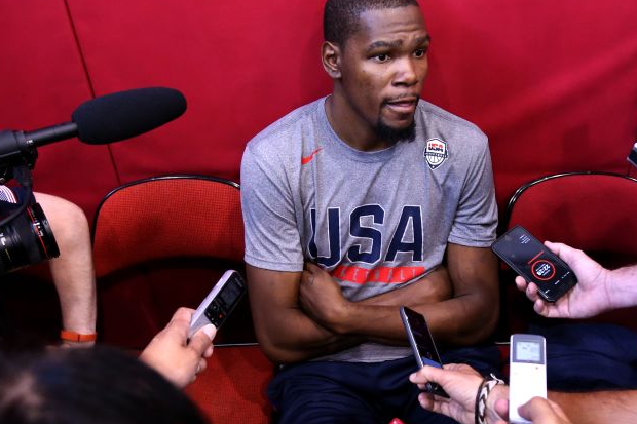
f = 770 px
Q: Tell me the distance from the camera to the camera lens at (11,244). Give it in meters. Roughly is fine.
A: It's about 1.1 m away.
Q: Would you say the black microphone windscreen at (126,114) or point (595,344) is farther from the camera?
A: It's point (595,344).
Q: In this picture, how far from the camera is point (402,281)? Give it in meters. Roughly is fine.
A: I'd estimate 1.6 m.
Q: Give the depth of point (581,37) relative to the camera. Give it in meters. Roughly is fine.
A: It's roughly 1.6 m from the lens.
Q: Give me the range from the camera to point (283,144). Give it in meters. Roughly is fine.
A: It's 1.5 m away.
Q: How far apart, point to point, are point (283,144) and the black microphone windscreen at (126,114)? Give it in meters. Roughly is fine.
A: About 0.4 m.
